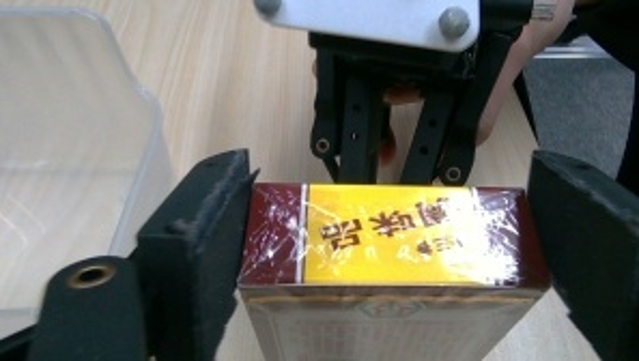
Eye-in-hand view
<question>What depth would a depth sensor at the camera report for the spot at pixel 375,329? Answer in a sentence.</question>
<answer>In this image, the depth of the spot at pixel 375,329 is roughly 9.4 centimeters.</answer>
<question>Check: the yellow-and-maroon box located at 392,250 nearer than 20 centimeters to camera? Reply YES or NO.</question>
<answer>YES.</answer>
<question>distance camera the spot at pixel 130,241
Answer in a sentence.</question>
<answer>From where the picture was taken, the spot at pixel 130,241 is about 19.0 centimeters away.</answer>
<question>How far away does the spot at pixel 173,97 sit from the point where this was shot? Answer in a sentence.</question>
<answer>The photo places the spot at pixel 173,97 at a depth of 29.9 centimeters.</answer>
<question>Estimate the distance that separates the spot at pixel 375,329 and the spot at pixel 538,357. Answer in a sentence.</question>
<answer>The actual distance between the spot at pixel 375,329 and the spot at pixel 538,357 is close to 13.7 centimeters.</answer>
